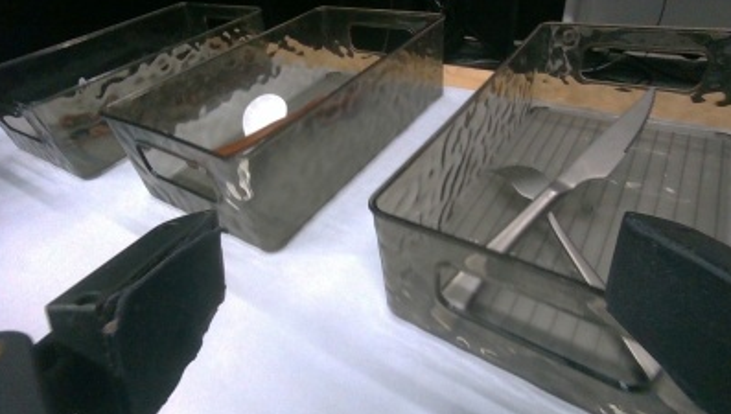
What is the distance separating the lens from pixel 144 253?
68 millimetres

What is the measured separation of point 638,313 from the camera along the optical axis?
77 mm

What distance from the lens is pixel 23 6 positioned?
83.0cm

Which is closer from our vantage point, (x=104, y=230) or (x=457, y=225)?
(x=457, y=225)

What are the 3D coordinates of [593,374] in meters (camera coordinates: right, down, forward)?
(0.088, 0.065, 0.152)

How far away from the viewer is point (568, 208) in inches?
10.22

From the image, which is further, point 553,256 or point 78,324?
point 553,256

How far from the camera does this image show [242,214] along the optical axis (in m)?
0.248

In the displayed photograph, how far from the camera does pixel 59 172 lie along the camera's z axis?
381 millimetres

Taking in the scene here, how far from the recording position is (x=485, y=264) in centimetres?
14.7

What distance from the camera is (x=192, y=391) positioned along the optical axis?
20.0 centimetres

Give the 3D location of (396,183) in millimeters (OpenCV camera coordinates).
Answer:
(15, -11, 185)

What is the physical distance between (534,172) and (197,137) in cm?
28.3

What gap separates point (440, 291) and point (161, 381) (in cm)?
12.9

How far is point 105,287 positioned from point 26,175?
1.427 ft

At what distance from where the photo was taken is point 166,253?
0.069m

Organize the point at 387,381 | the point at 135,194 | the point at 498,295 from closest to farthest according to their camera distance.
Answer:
the point at 387,381 < the point at 498,295 < the point at 135,194

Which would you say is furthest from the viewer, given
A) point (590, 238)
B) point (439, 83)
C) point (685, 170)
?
point (439, 83)

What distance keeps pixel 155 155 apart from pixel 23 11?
0.818 m

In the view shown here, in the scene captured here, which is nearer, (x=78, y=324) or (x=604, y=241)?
(x=78, y=324)

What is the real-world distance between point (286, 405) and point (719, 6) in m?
1.674

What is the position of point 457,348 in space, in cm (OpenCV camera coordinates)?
(4.6, 7.1, 19.8)

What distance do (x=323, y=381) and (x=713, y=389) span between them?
0.162m
